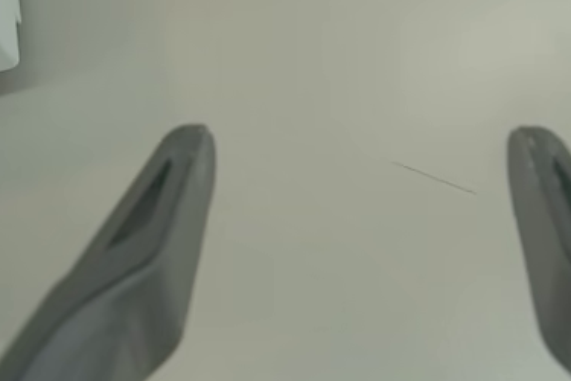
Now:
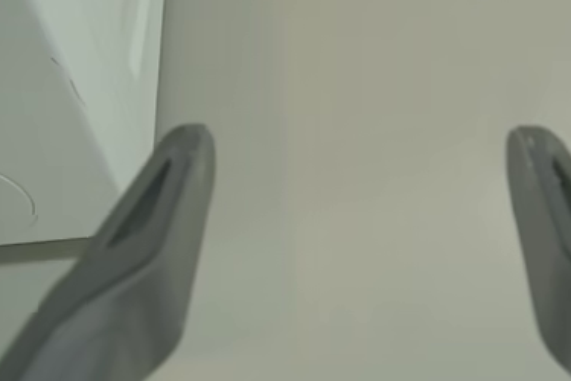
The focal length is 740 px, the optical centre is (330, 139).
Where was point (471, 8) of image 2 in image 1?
out of view
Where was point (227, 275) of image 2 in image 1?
[114, 99]
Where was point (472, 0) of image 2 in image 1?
out of view
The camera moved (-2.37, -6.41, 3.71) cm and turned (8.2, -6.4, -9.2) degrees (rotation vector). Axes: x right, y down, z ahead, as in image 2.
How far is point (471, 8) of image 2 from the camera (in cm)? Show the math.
Match in image 1: out of view, so can't triangulate
Depth by eye: about 67.2 cm
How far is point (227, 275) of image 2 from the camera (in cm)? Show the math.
Match in image 1: (114, 99)
Lens distortion: small
Without the rotation = (114, 99) rotated by (-8.2, 6.4, 9.2) degrees = (202, 178)
Shift in y = 178 - 275 = -97 px
Pixels from centre = 178 - 139 = 39 px
Depth = (focal length * move down - pixels from centre * move ahead) / shift = (740 * (-6.41) - 39 * 3.71) / (-97) = (-4743.4 - 144.69) / (-97) = -4888.09 / (-97) = 50.4 cm
